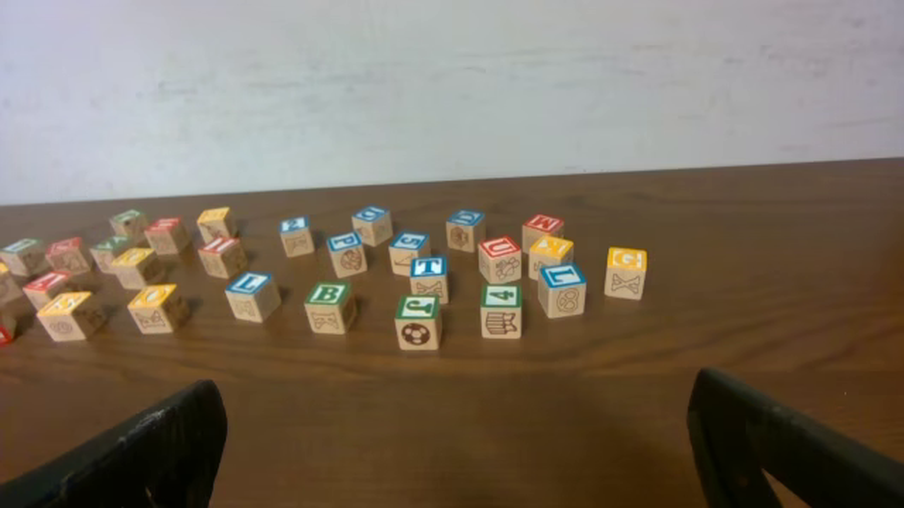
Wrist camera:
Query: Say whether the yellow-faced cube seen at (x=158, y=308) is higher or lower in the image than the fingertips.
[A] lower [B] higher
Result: B
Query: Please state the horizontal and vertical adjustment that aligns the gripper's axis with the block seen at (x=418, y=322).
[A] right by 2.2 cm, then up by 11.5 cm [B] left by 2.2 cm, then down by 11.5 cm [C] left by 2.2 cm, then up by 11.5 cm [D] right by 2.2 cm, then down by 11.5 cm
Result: B
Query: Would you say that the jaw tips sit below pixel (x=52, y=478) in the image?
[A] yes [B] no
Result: B
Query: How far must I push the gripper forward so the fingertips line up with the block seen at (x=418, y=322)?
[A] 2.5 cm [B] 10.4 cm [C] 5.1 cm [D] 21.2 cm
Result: D
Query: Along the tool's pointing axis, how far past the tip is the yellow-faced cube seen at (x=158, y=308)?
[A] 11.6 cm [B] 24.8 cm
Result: B
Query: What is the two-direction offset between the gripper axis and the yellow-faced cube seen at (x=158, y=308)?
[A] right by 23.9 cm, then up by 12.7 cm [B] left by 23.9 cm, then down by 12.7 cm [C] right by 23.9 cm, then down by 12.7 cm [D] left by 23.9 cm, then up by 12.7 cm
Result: B
